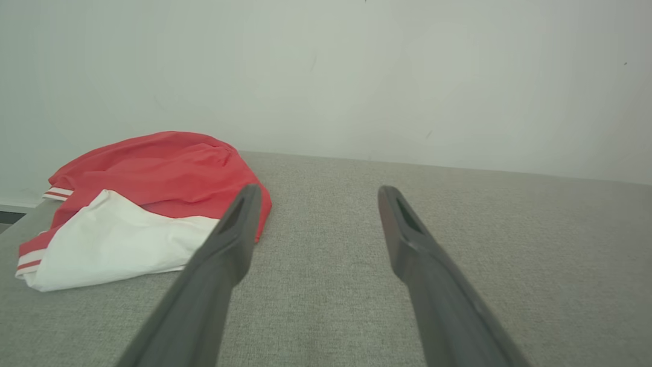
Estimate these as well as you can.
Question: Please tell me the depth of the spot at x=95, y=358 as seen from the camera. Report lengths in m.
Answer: 0.174 meters, roughly.

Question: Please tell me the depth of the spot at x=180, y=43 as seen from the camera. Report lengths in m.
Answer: 0.548 meters, roughly.

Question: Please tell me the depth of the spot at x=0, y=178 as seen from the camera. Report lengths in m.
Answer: 0.645 meters, roughly.

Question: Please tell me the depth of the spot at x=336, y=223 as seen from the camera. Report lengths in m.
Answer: 0.310 meters, roughly.

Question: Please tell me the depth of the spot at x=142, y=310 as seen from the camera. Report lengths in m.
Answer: 0.205 meters, roughly.

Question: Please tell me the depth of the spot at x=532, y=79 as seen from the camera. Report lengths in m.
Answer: 0.623 meters, roughly.

